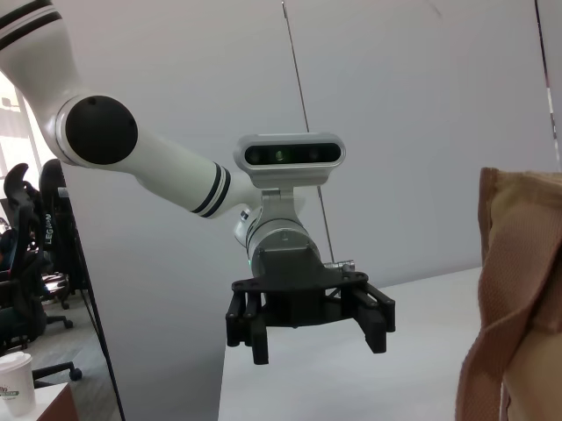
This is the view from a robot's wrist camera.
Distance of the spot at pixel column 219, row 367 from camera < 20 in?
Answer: No.
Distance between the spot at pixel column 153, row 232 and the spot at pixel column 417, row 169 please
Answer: 17.5 in.
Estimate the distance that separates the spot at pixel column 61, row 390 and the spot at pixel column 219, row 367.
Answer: 24.1 in.
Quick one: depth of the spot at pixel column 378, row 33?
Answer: 33.9 in.
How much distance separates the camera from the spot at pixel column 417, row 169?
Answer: 34.9 in.
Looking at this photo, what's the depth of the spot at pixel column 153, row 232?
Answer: 33.5 in.
